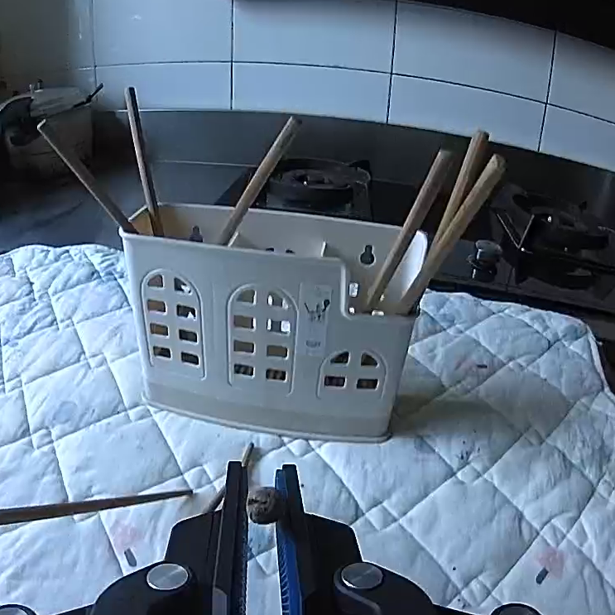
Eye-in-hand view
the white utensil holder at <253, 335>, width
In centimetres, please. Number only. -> 19
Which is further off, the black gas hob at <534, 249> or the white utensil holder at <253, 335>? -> black gas hob
